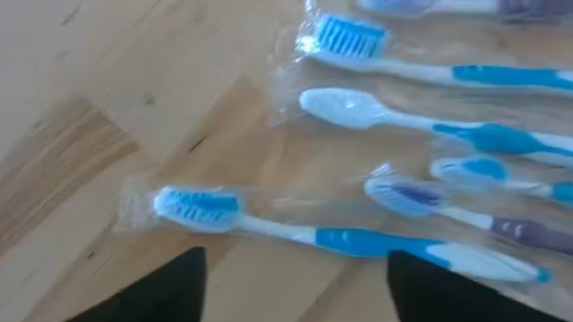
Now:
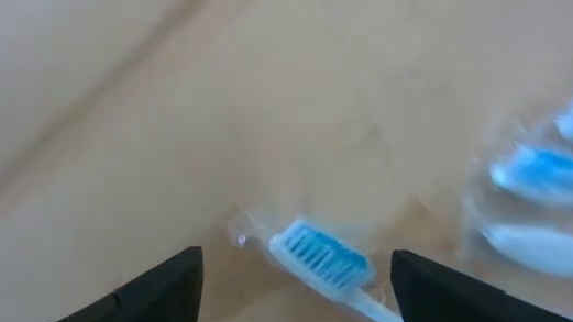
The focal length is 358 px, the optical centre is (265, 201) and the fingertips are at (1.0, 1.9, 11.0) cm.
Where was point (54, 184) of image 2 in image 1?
out of view
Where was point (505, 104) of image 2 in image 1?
out of view
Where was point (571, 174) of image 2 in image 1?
[365, 37]
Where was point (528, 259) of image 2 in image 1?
[335, 119]
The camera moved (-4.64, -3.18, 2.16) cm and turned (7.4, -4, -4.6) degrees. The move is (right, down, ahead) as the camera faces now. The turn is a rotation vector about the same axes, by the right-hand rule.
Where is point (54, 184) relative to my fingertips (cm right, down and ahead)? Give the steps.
Same point in image 1: out of view, so can't triangulate
Depth by eye ≈ 11.4 cm
Right of the camera = (x - centre x) · depth / focal length = (54 - 265) · 11.4 / 358 = -6.7 cm
Down from the camera = (y - centre y) · depth / focal length = (184 - 201) · 11.4 / 358 = -0.5 cm
Offset = (right, down, depth) - fingertips = (-6.7, -0.5, 11.4) - (1.0, 1.9, 11.0) = (-7.7, -2.4, 0.4) cm
Would closing now pinch that exact spot? no
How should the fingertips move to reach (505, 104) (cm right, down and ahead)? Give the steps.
Same point in image 1: out of view, so can't triangulate
Depth by eye ≈ 13.0 cm
Right of the camera = (x - centre x) · depth / focal length = (505 - 265) · 13.0 / 358 = 8.7 cm
Down from the camera = (y - centre y) · depth / focal length = (104 - 201) · 13.0 / 358 = -3.5 cm
Offset = (right, down, depth) - fingertips = (8.7, -3.5, 13.0) - (1.0, 1.9, 11.0) = (7.7, -5.4, 2.0) cm
Would closing now pinch that exact spot? no
